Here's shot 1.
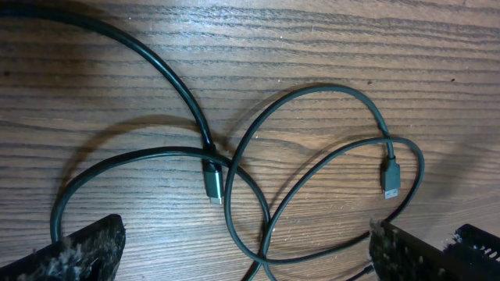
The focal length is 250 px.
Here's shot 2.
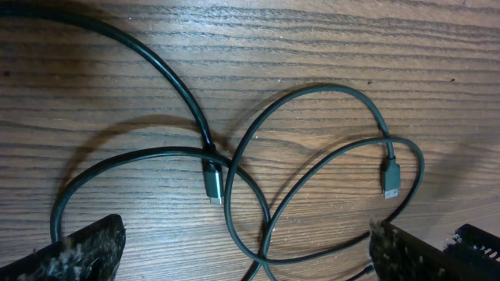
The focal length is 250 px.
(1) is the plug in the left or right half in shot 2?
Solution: right
